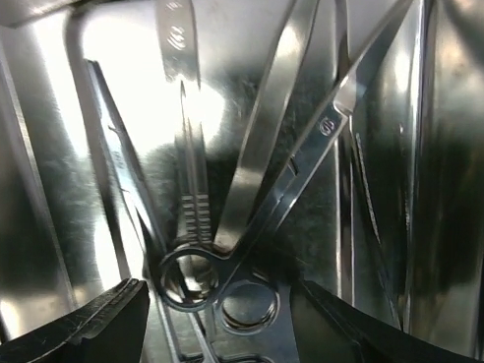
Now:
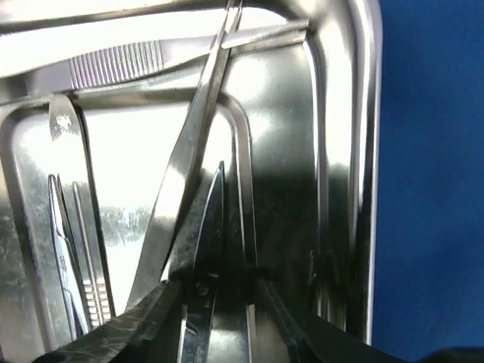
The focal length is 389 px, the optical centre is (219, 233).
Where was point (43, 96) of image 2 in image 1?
out of view
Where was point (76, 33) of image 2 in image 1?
out of view
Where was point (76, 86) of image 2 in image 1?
out of view
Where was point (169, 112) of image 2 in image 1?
out of view
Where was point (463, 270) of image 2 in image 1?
out of view
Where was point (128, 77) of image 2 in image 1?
out of view
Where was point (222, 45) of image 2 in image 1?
out of view
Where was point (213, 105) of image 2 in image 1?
out of view
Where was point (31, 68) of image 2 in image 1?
out of view
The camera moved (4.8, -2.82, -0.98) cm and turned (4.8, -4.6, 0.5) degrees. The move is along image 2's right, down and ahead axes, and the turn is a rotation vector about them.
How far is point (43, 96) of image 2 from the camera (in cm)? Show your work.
Same point in image 1: out of view, so can't triangulate
Estimated depth ≈ 13.7 cm
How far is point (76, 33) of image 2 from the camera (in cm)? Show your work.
Same point in image 1: out of view, so can't triangulate
Estimated depth ≈ 13.0 cm
